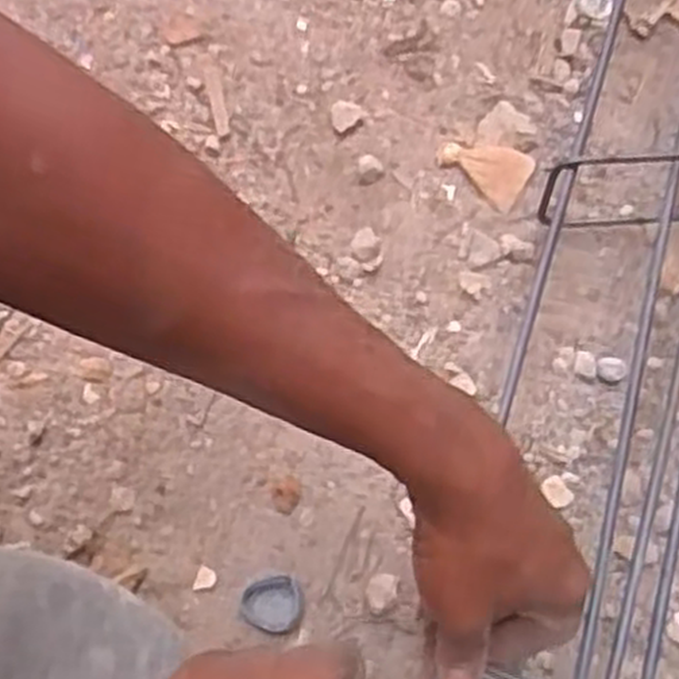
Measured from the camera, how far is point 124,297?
13.14 inches

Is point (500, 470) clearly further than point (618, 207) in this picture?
No

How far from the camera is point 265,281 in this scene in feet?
1.13

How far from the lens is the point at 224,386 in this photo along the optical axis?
36.4cm

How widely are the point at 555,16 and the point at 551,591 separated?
1.343 ft

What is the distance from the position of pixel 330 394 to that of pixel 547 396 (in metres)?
0.26

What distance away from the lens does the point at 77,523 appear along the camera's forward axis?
21.15 inches

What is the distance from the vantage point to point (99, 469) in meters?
0.55

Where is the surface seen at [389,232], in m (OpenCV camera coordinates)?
(0.031, -0.063, 0.618)

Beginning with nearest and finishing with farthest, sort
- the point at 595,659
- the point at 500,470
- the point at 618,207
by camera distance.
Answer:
the point at 500,470 < the point at 595,659 < the point at 618,207

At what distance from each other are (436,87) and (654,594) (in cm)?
34.4

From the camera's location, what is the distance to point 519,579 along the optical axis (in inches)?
15.39

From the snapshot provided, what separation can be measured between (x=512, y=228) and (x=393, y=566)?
0.22m

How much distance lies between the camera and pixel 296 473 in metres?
0.56

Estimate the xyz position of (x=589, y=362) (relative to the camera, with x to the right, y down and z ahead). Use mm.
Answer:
(149, 16, 579)

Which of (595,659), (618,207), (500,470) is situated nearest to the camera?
(500,470)

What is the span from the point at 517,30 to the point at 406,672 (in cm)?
41.5

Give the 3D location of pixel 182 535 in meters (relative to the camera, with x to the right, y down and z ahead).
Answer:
(-0.090, 0.113, 0.542)

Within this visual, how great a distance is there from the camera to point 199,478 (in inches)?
21.76

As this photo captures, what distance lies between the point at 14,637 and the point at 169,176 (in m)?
0.27

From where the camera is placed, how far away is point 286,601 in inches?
20.52

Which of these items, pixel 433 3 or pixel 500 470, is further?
pixel 433 3
